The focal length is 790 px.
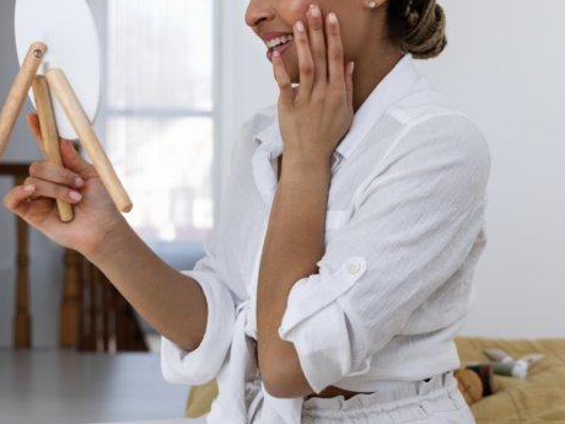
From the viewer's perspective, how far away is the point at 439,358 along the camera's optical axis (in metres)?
0.96

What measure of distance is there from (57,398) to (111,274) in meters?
2.29

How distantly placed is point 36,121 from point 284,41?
0.33 m

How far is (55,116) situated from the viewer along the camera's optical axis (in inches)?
34.2

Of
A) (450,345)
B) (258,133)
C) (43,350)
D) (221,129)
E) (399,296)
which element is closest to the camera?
(399,296)

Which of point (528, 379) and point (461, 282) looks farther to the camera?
point (528, 379)

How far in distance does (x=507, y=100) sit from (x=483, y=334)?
2.73 ft

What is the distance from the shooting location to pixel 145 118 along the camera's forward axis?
6.44m

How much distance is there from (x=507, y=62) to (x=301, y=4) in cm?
182

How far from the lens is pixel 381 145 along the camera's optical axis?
949mm

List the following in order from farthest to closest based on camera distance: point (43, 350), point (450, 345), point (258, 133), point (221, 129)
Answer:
point (43, 350) → point (221, 129) → point (258, 133) → point (450, 345)

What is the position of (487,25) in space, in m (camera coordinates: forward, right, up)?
(2.64, 0.69, 0.63)

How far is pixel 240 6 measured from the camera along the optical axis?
2.57 metres

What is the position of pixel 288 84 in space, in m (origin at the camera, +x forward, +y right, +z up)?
(0.95, 0.01, 0.15)

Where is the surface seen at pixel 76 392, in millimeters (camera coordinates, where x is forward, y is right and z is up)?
(3181, -809, -710)

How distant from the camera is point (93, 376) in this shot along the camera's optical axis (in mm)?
3422

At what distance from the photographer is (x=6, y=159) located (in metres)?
5.72

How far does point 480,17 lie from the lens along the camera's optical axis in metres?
2.63

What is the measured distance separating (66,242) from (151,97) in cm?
566

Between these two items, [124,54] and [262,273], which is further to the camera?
[124,54]

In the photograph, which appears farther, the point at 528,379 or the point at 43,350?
the point at 43,350

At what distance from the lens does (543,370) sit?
1.95 metres

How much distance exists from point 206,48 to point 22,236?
294 centimetres
